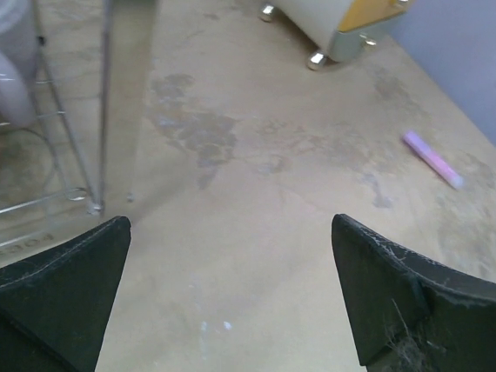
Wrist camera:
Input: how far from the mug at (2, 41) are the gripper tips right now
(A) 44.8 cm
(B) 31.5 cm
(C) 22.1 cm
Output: C
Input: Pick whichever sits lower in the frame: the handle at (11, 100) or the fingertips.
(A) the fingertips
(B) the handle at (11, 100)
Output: A
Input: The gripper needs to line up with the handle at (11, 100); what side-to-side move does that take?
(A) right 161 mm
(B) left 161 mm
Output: B
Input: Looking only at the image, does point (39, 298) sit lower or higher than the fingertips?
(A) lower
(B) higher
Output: A
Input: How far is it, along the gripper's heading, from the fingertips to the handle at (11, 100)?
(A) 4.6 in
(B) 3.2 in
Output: A
